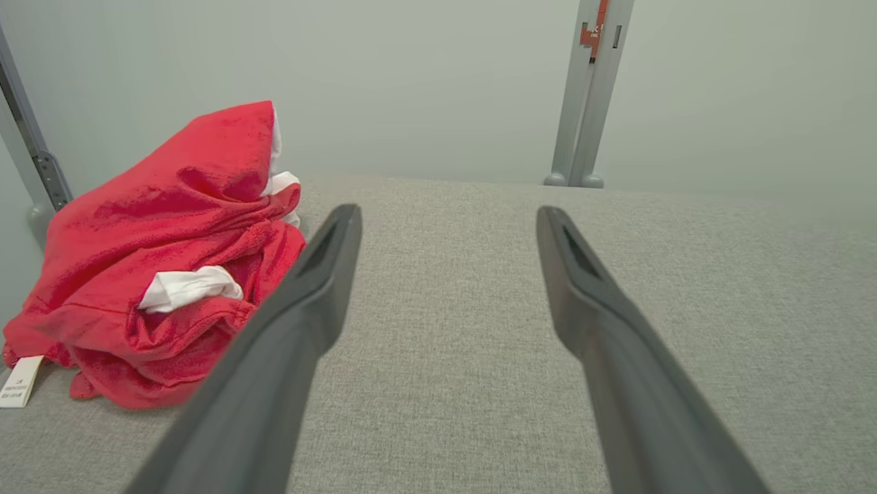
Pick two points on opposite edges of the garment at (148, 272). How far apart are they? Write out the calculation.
Actual span ~ 19.4 cm
Opposite edges: (76, 365), (274, 112)
Apparent span = sqrt((274 - 76)**2 + (365 - 112)**2) = 321 px
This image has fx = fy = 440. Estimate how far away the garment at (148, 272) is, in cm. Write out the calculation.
Distance from the camera = focal length * actual span / apparent span = 440 * 19.4 / 321 = 26.6 cm
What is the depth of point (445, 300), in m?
0.321
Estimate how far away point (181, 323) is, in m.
0.230
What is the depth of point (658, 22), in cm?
66.7
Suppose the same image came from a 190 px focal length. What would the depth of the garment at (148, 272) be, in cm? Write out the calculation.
Distance from the camera = focal length * actual span / apparent span = 190 * 19.4 / 321 = 11.5 cm
